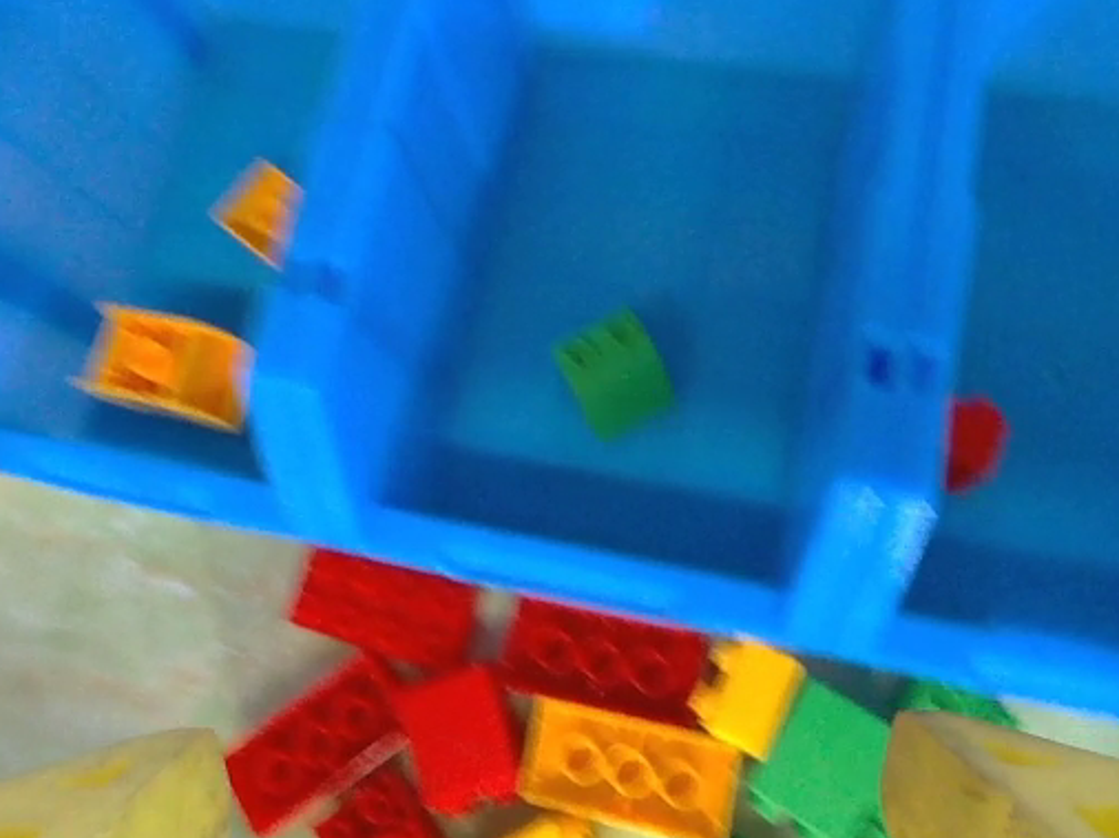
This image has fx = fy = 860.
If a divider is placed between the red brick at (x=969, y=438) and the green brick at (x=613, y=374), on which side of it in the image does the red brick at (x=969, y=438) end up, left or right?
Right
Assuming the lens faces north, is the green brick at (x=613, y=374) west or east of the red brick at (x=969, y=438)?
West
